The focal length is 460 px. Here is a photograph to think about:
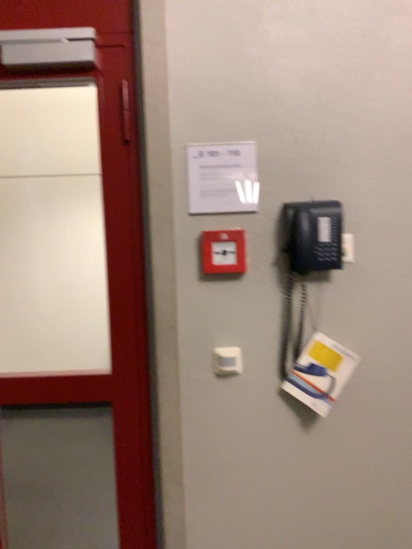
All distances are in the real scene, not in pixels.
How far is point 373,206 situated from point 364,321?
0.37 meters

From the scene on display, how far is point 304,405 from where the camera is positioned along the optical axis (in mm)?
1476

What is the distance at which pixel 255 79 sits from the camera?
1415 mm

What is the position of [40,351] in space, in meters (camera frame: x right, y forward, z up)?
(-1.51, 4.25, -0.77)

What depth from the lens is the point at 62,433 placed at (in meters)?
3.64

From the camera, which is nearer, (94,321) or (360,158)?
(360,158)

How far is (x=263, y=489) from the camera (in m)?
1.50

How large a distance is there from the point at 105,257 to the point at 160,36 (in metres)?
0.70

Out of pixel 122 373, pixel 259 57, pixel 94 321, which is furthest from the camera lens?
pixel 94 321

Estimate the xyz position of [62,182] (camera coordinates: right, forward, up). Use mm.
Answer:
(-1287, 4156, 777)

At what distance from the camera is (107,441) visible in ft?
11.3

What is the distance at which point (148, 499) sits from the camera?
1.54 metres

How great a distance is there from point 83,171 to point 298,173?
3100mm

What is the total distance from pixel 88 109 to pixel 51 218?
3.37 feet

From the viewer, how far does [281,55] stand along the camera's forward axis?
1.41m

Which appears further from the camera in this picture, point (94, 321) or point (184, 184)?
point (94, 321)

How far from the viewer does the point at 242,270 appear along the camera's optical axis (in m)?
1.44

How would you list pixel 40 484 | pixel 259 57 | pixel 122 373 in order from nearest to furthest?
1. pixel 259 57
2. pixel 122 373
3. pixel 40 484

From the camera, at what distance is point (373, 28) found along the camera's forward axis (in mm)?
1404

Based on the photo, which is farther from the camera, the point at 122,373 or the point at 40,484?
the point at 40,484

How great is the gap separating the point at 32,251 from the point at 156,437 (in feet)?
10.3

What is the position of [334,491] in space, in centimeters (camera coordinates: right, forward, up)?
(42, 151, -73)

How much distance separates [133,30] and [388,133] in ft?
2.76
